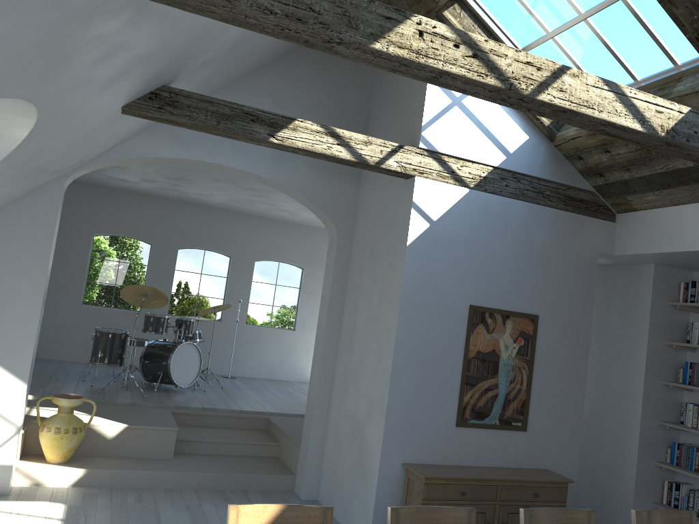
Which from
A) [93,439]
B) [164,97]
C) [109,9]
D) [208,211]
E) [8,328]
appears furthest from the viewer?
[208,211]

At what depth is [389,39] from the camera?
9.39ft

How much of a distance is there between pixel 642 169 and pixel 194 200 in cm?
727

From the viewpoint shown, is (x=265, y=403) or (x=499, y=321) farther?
(x=265, y=403)

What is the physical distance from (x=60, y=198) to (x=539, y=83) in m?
4.10

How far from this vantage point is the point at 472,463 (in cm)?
521

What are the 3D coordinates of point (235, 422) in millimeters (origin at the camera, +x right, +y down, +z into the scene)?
(-1391, 1956, 7365)

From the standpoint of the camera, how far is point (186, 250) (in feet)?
35.3

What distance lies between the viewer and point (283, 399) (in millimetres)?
8894

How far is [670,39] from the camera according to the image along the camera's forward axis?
14.3 feet

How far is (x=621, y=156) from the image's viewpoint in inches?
205

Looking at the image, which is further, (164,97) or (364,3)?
(164,97)

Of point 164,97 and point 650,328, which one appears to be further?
point 650,328

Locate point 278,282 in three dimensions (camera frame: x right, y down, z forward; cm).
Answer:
(-134, 38, 1135)

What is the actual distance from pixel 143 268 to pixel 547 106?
8.65 meters

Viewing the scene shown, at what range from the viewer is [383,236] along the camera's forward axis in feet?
18.1

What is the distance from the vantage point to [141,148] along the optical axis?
217 inches

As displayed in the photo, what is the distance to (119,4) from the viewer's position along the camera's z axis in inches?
105

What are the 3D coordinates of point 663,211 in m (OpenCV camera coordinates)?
(2.80, -0.45, 5.40)

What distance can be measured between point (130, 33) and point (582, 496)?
20.1 ft

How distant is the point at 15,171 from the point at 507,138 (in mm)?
3987

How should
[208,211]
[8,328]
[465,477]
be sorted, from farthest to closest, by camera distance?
1. [208,211]
2. [8,328]
3. [465,477]

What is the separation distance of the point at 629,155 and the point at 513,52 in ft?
8.34
